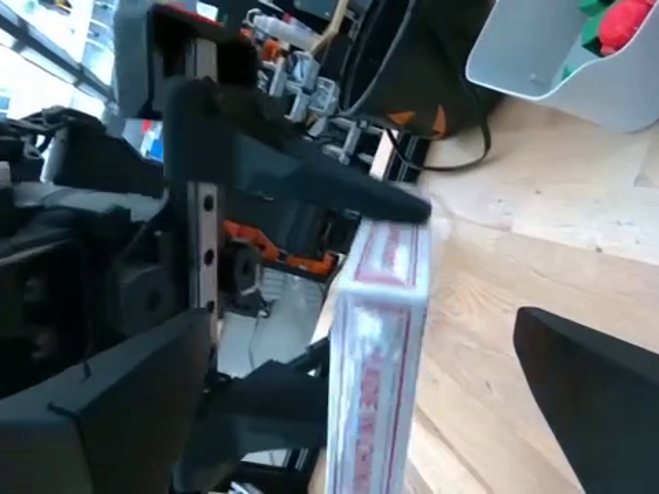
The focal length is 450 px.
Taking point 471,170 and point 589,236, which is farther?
point 471,170

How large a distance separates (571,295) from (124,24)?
311mm

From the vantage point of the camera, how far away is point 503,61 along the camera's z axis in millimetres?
379

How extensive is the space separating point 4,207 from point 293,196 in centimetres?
8.2

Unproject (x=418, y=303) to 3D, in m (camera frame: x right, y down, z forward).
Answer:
(0.017, 0.011, 0.085)

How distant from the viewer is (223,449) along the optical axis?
0.15 metres

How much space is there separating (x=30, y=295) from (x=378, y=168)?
62.3cm

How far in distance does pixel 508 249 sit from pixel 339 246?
0.809 feet

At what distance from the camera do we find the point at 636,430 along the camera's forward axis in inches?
2.80

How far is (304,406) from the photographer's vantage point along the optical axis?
0.517 feet

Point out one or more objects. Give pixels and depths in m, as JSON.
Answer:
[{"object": "deck", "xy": [375, 345], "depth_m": 0.088}]

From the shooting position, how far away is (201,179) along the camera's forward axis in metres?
0.14

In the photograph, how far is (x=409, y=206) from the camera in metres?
0.12

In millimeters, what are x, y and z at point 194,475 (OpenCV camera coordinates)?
(-48, 81, 154)

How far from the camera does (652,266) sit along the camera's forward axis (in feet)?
0.87

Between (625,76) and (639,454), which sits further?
(625,76)

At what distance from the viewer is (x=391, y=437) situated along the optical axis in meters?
0.09

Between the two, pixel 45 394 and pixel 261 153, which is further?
pixel 261 153
